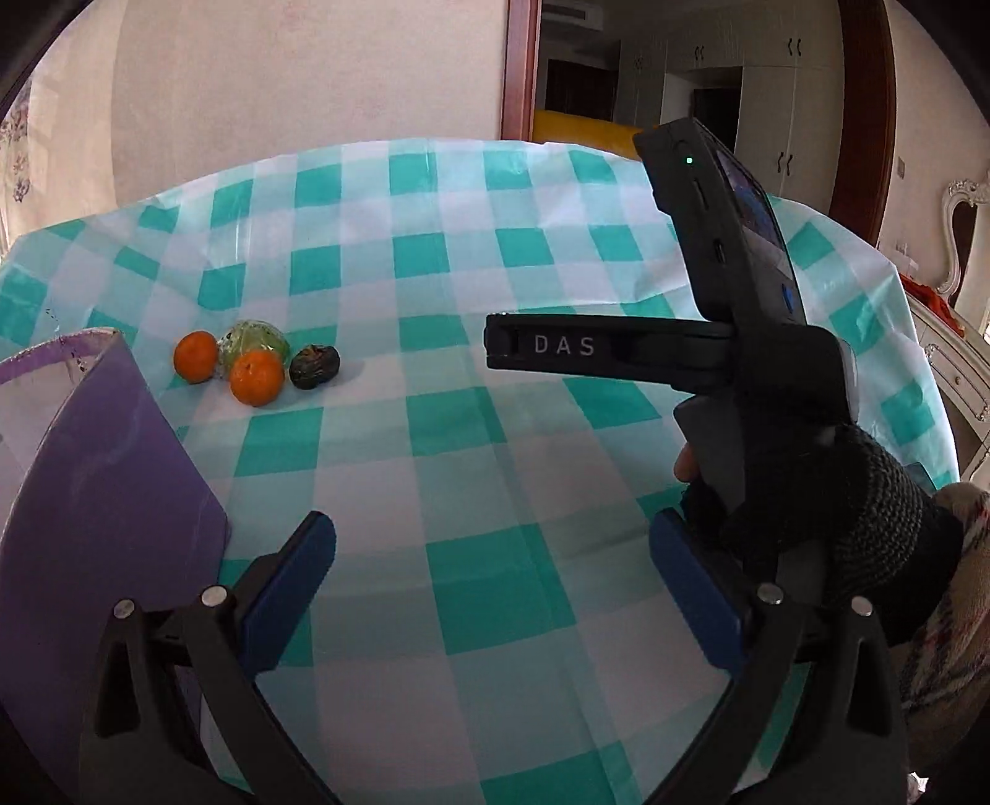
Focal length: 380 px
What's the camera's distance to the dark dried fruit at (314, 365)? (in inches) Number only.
9.9
